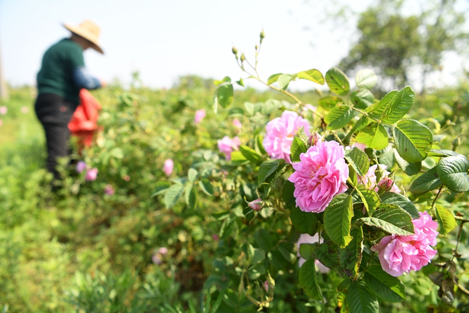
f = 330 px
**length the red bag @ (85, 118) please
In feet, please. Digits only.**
2

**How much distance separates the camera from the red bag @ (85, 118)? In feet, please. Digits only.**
11

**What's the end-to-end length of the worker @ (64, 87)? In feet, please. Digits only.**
5

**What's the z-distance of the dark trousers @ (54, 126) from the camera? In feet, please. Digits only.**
10

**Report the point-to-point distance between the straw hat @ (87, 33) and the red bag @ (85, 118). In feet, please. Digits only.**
3

